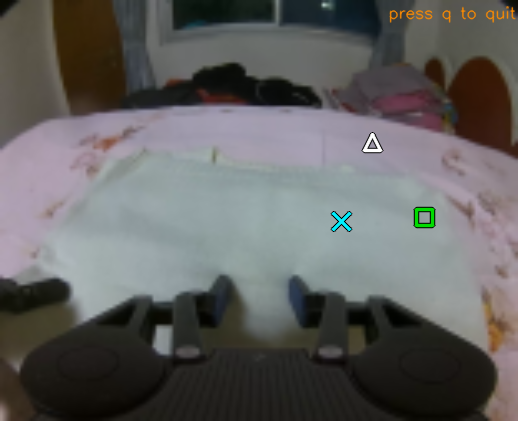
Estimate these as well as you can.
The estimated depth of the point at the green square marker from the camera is 19.6 centimeters.
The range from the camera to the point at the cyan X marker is 19.3 centimeters.
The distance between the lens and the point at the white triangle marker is 30.7 centimeters.
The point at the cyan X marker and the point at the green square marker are 9.3 centimeters apart.
